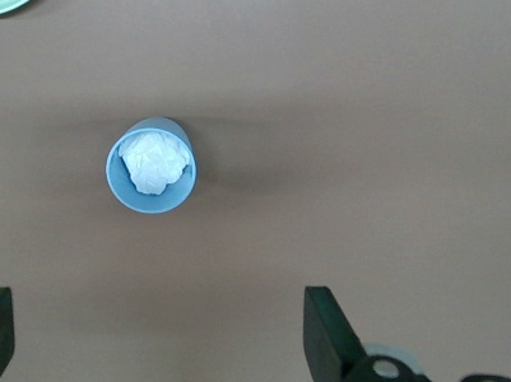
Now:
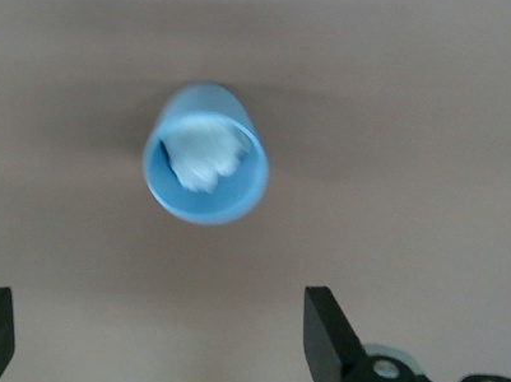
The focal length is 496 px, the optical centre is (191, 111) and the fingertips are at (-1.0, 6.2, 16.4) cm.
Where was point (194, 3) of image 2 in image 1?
[145, 57]
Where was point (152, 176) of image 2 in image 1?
[116, 186]
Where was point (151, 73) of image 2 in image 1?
[115, 112]
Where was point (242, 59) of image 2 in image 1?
[184, 97]
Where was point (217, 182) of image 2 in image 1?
[164, 187]
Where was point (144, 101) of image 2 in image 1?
[111, 134]
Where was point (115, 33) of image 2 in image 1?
[87, 84]
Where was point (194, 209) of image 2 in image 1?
[148, 207]
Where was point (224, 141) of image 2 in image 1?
[169, 152]
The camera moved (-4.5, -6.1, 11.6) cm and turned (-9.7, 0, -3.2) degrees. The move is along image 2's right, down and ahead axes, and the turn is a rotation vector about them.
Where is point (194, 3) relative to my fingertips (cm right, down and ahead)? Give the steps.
Match in image 1: (145, 57)
Lens distortion: small
Corrected for the turn = (145, 57) rotated by (9.7, 0, 3.2) degrees = (149, -33)
Disparity in x = 149 - 194 = -45 px
Pixels from centre = 149 - 191 = -42 px
Depth = (focal length × move right - pixels from centre × move ahead) / disparity = (496 × (-4.5) - (-42) × 11.6) / (-45) = (-2232 - (-487.2)) / (-45) = -1744.8 / (-45) = 38.8 cm
Right of the camera = (x - centre x) × depth / focal length = (194 - 191) × 38.8 / 496 = 0.2 cm
Down from the camera = (y - centre y) × depth / focal length = (3 - 111) × 38.8 / 496 = -8.4 cm
Offset = (right, down, depth) - fingertips = (0.2, -8.4, 38.8) - (-1.0, 6.2, 16.4) = (1.2, -14.6, 22.4) cm
Between the fingers? no
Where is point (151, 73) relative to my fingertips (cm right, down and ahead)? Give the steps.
Match in image 1: (115, 112)
Lens distortion: small
Corrected for the turn = (115, 112) rotated by (9.7, 0, 3.2) degrees = (116, 23)
Disparity in y = 23 - 73 = -50 px
Pixels from centre = 23 - 111 = -88 px
Depth = (focal length × move down - pixels from centre × move ahead) / disparity = (496 × (-6.1) - (-88) × 11.6) / (-50) = (-3025.6 - (-1020.8)) / (-50) = -2004.8 / (-50) = 40.1 cm
Right of the camera = (x - centre x) × depth / focal length = (151 - 191) × 40.1 / 496 = -3.2 cm
Down from the camera = (y - centre y) × depth / focal length = (73 - 111) × 40.1 / 496 = -3.1 cm
Offset = (right, down, depth) - fingertips = (-3.2, -3.1, 40.1) - (-1.0, 6.2, 16.4) = (-2.2, -9.3, 23.7) cm
Between the fingers? no
